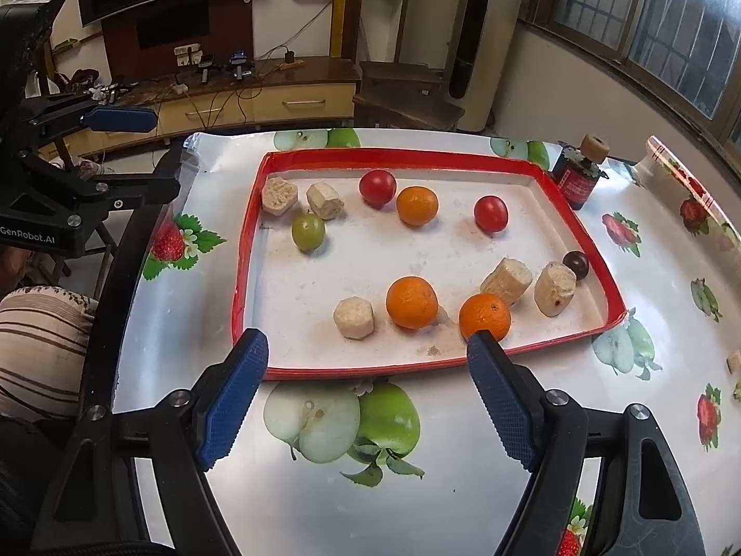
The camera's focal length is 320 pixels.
The true width of the green fruit located at (308, 231) is 2.5cm.
The segment joining the dark plum located at (575, 265) and the red-rimmed white tray located at (249, 223) has a length of 27.7cm.
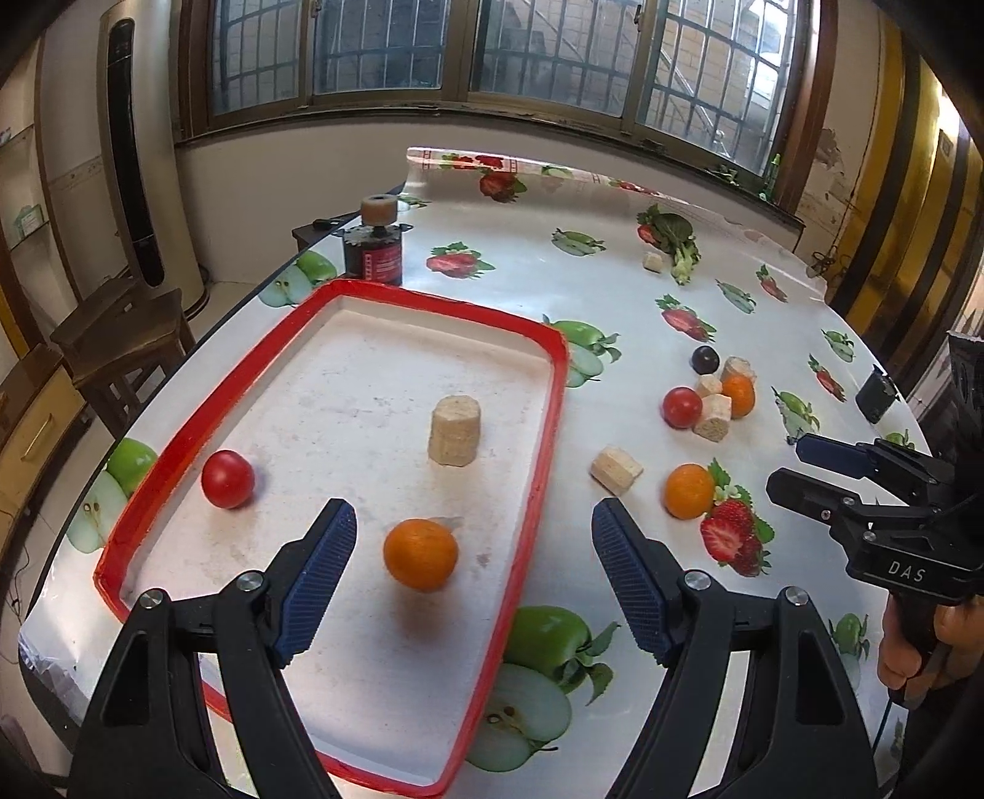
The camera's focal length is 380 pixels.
The true width of the pale cork-like cylinder located at (456, 430) is 2.8cm.
The segment joining the smooth red tomato located at (228, 480) and the desk located at (554, 258) has a length of 41.9cm.
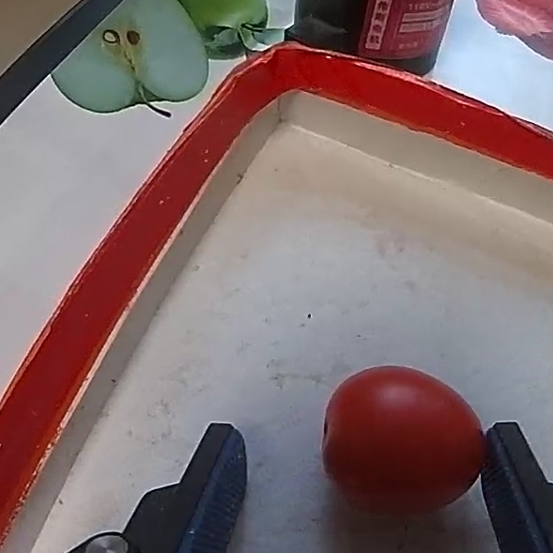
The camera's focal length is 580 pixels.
The true width of the red tomato located at (402, 452) is 3.3cm.
The segment joining the red-rimmed white tray located at (166, 236) and the red tomato located at (402, 452) has a length of 7.6cm.
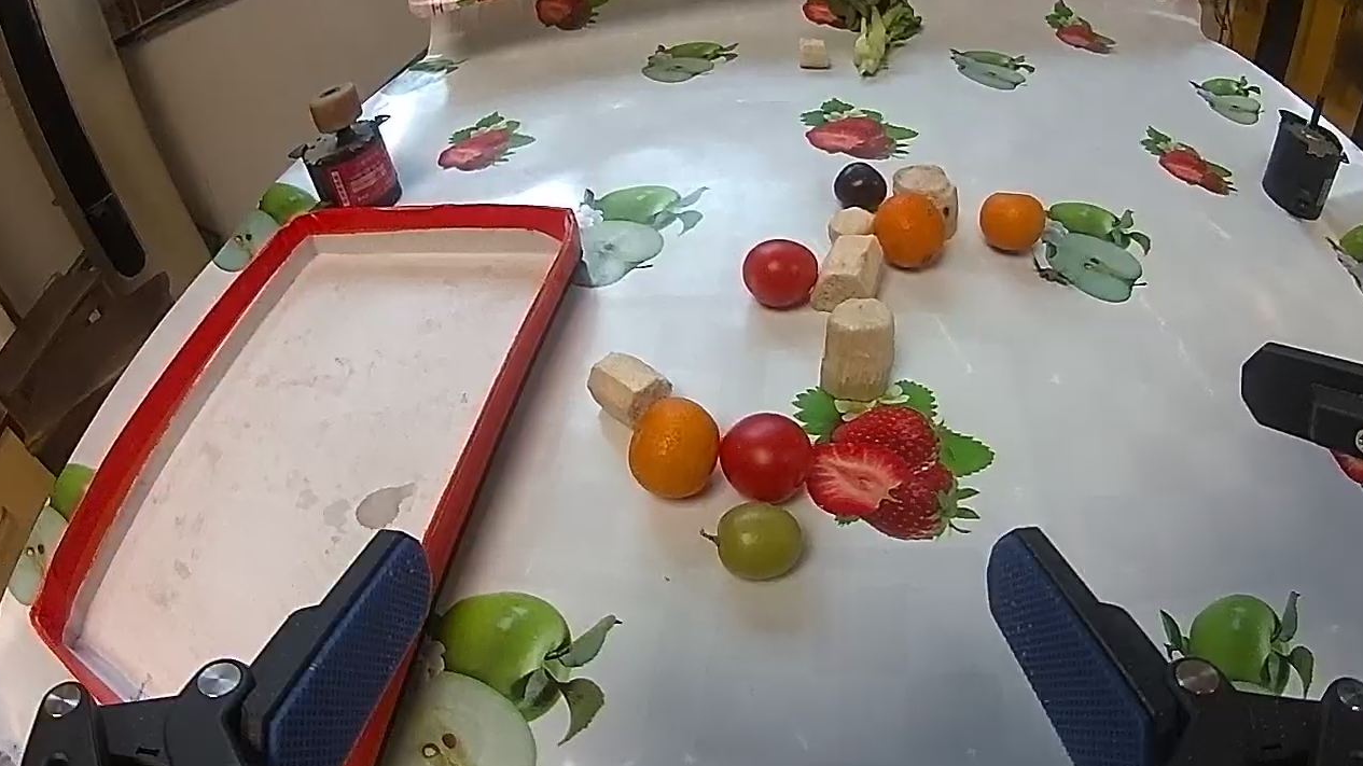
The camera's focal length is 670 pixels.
The segment joining the dark red jar located at (350, 162) and the dark plum located at (860, 185) has a length of 31.6cm.
